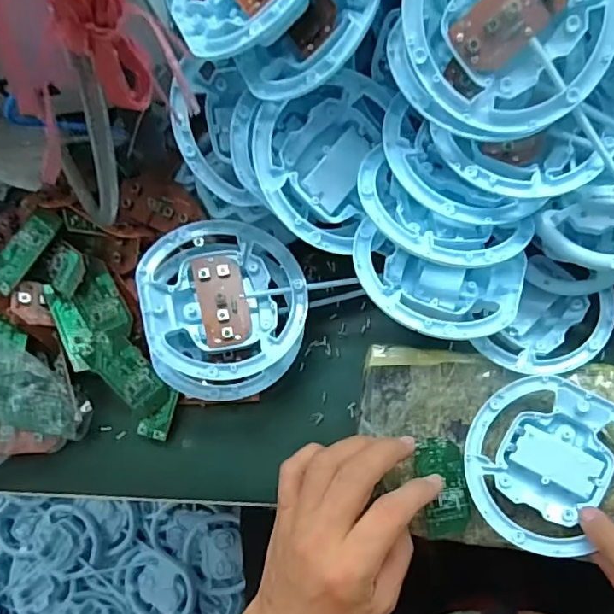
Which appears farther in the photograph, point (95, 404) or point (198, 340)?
point (95, 404)

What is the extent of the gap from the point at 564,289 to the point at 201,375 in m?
0.241

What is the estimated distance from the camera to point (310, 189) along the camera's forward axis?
1.130 ft

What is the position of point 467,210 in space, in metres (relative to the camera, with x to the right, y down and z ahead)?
(0.091, -0.053, 0.309)

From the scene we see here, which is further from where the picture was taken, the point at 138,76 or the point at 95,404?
the point at 95,404

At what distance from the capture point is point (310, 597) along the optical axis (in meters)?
0.267

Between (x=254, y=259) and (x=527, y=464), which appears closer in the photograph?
(x=527, y=464)

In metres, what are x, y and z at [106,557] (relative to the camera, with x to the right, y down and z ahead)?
(-0.279, 0.356, 0.795)

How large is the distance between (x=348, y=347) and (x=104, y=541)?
59.0 centimetres

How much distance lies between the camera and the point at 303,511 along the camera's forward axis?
29.2 centimetres

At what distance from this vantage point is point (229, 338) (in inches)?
14.26

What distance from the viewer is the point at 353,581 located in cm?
26.1

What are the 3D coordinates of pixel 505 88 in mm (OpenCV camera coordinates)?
(104, -112, 291)

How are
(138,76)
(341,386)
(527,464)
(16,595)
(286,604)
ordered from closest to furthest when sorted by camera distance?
(138,76) < (286,604) < (527,464) < (341,386) < (16,595)

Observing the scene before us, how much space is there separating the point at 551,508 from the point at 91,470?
0.321 meters

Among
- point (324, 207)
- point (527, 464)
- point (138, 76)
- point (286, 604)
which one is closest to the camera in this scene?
point (138, 76)

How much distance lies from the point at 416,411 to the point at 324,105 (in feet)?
0.640

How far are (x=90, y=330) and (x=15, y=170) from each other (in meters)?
0.148

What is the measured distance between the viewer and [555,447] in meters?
0.309

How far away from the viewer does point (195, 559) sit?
741mm

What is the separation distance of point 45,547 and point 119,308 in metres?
0.571

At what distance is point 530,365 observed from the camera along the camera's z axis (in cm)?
33.5

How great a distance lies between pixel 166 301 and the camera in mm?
376
